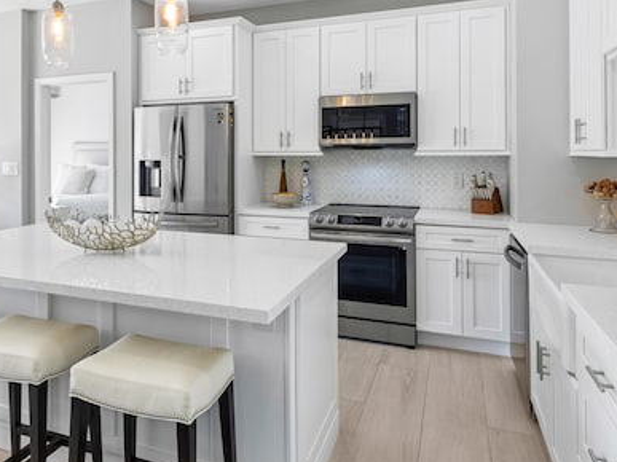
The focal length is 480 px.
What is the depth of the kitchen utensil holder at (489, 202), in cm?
362.1
